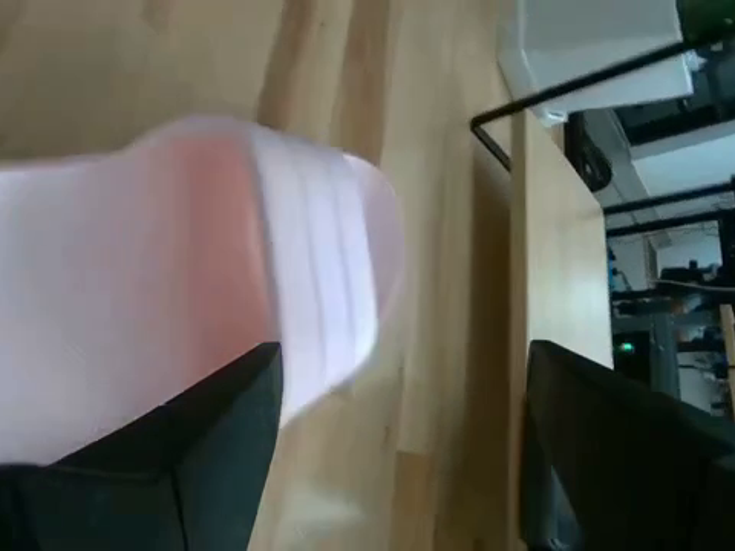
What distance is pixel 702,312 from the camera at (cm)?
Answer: around 306.2cm
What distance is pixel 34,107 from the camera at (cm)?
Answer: around 15.2cm
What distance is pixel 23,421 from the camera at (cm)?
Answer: around 12.0cm
